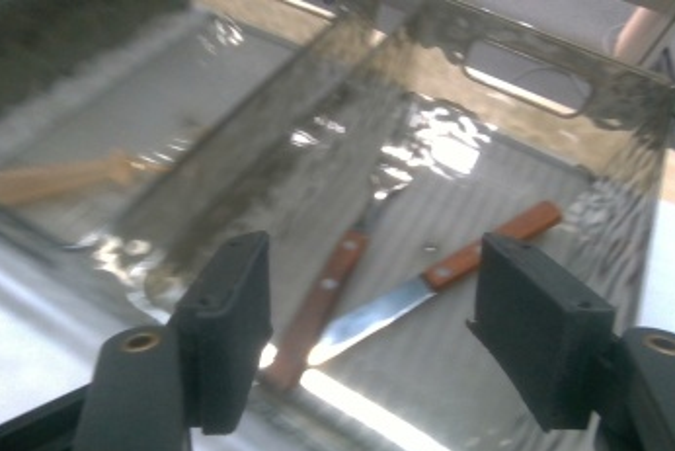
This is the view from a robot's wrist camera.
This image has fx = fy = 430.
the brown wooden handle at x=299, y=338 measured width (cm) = 1.6
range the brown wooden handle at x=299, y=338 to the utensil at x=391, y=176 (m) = 0.127
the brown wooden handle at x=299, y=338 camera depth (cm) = 20.8
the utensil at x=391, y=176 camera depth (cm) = 28.1
